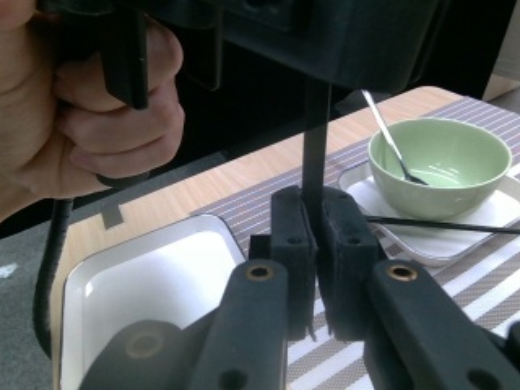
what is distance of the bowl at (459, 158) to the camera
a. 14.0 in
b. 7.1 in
a.
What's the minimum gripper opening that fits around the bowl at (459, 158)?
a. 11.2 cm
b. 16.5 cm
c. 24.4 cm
a.
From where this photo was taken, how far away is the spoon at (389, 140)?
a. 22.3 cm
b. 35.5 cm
b.
